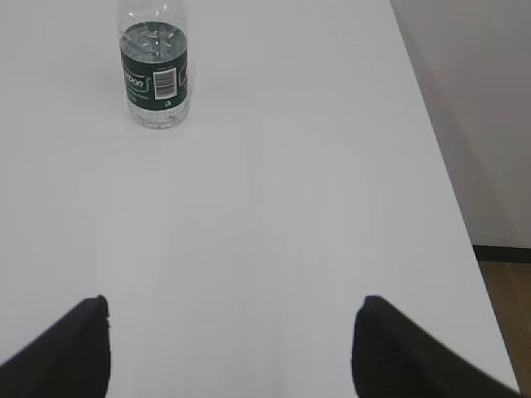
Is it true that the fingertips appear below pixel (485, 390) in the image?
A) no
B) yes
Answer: A) no
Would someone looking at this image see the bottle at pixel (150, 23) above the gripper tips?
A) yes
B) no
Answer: A) yes
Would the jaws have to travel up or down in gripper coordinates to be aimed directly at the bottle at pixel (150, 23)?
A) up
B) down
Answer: A) up
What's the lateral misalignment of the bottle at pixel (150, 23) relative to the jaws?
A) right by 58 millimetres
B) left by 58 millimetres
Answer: B) left by 58 millimetres
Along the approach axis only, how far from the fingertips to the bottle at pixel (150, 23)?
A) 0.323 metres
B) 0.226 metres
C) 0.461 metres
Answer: A) 0.323 metres
